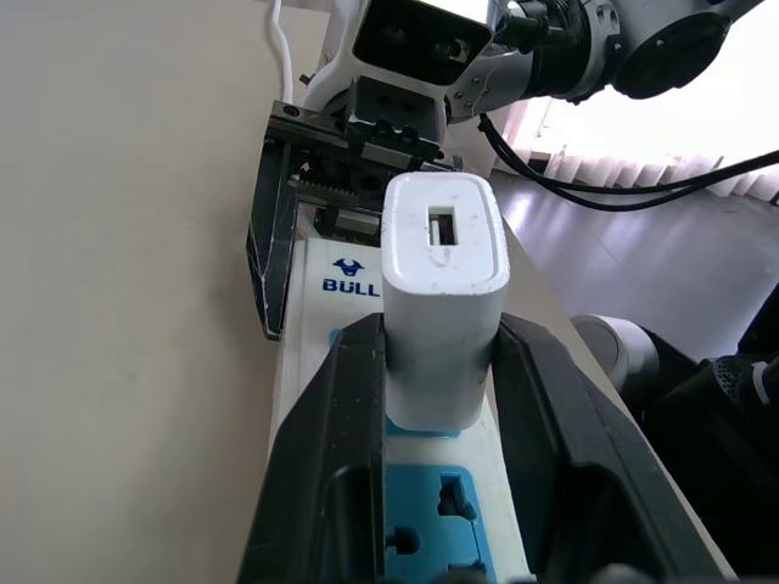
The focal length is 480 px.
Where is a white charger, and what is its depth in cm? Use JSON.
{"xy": [440, 280], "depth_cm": 8.4}
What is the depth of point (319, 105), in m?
0.19
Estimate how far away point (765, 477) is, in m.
0.25
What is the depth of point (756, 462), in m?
0.26
